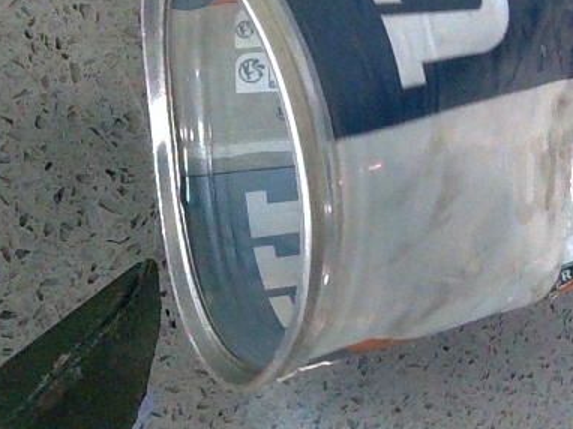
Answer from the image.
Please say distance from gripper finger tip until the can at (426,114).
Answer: Around 3.2 cm, I'd say.
